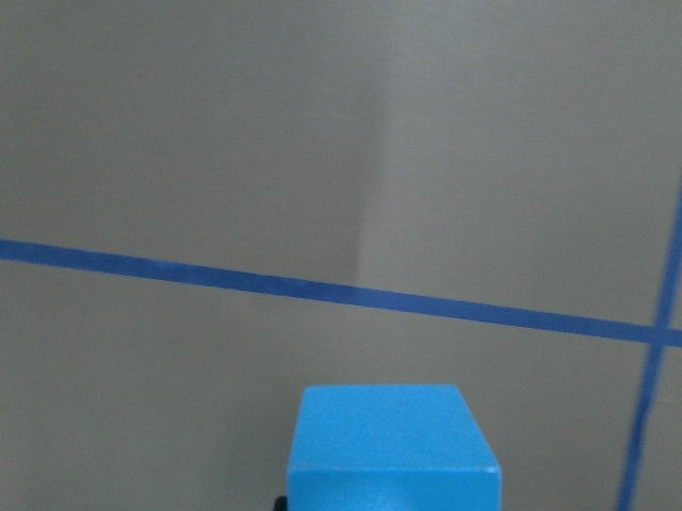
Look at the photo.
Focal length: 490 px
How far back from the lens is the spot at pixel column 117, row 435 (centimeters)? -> Around 25.1 centimeters
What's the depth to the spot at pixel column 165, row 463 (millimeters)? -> Around 255 millimeters
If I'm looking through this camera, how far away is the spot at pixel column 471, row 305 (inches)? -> Around 10.3 inches
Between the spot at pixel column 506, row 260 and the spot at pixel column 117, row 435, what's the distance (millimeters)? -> Around 221 millimeters
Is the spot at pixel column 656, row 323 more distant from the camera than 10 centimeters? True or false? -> True
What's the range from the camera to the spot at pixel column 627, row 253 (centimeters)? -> Around 26.5 centimeters
